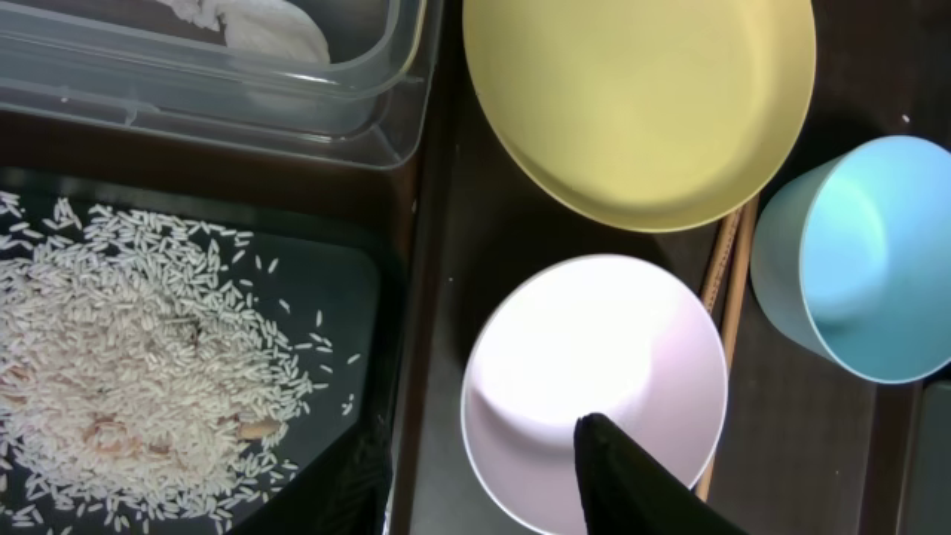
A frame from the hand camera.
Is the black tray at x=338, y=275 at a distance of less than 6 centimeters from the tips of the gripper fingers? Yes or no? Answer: no
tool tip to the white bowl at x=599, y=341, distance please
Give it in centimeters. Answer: 16.1 centimeters
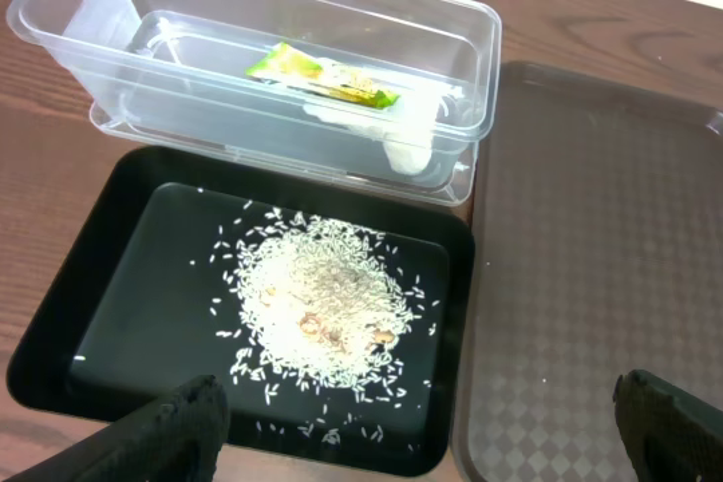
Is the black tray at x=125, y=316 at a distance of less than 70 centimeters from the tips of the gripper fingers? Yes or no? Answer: yes
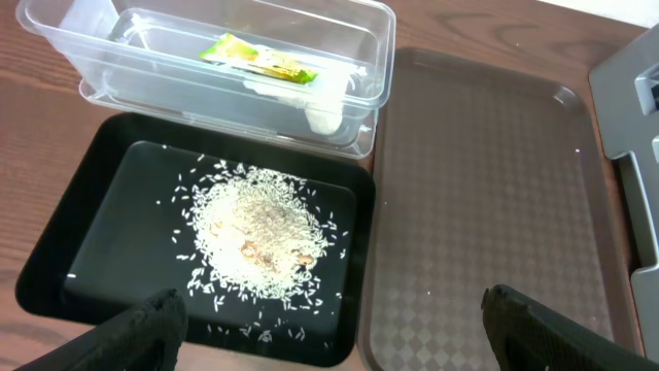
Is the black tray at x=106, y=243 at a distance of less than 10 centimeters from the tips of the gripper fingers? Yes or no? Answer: no
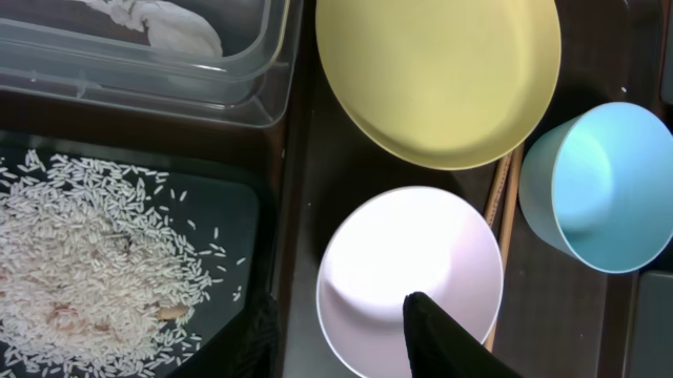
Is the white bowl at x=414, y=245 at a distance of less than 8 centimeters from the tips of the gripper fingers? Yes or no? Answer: no
